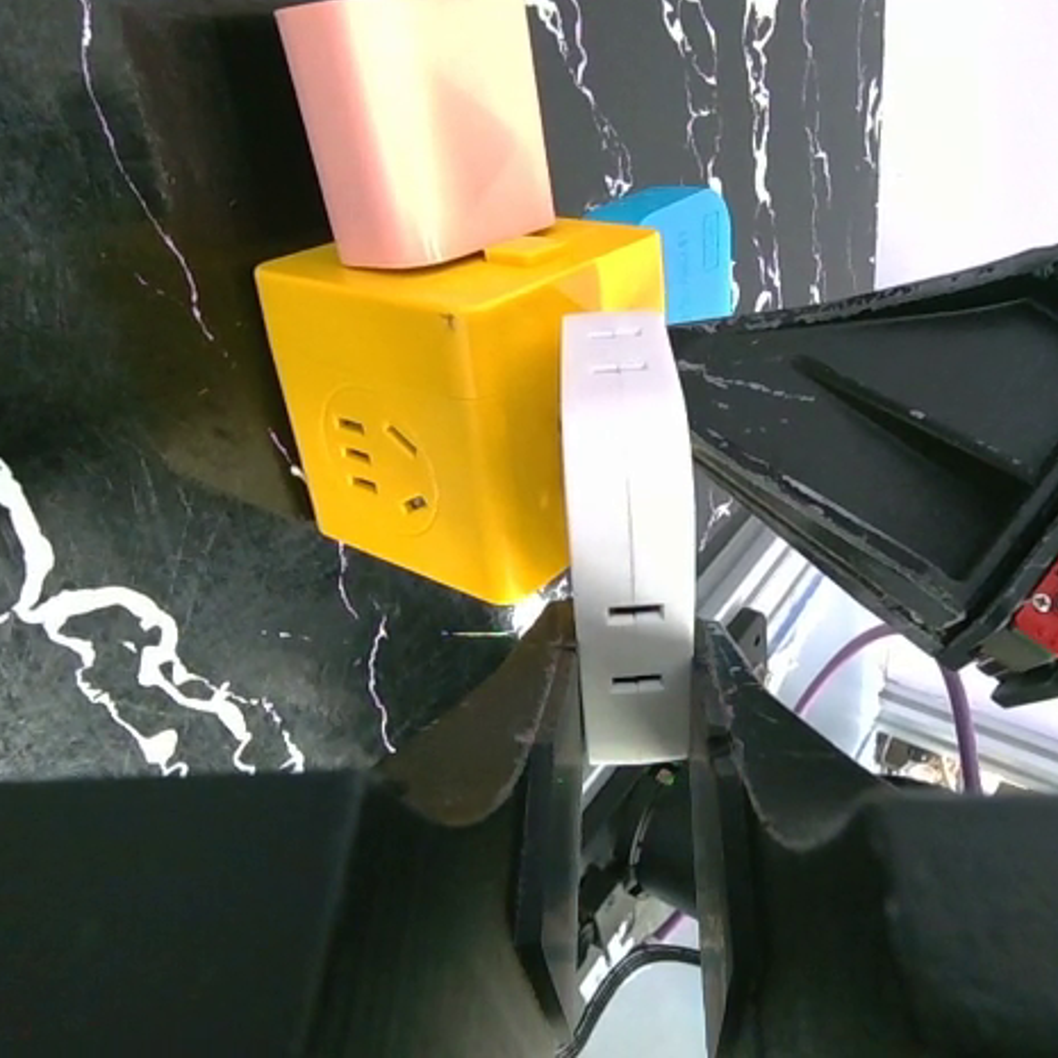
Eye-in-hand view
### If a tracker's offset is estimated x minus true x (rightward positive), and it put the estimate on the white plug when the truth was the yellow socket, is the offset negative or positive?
Positive

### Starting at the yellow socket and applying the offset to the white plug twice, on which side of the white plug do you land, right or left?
Right

